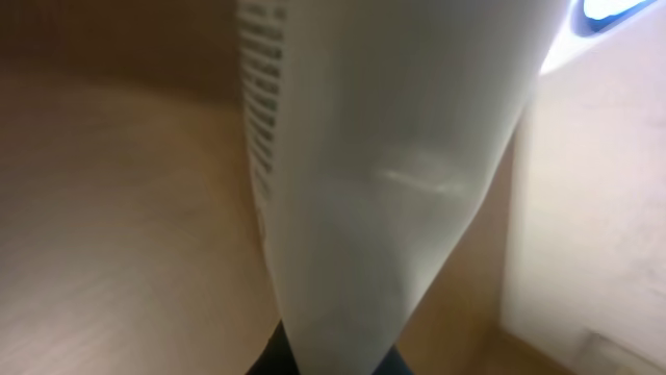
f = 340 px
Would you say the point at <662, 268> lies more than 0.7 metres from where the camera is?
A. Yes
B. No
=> B.
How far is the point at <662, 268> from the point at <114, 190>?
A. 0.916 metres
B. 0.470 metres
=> B.
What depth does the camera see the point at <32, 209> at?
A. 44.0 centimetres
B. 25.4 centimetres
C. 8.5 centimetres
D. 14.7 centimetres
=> C.
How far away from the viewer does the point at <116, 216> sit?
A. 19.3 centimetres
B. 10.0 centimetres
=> B.
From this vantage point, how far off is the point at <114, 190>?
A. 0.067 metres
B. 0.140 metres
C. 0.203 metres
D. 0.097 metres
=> D.
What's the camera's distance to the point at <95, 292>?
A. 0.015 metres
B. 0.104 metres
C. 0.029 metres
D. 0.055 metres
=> B.
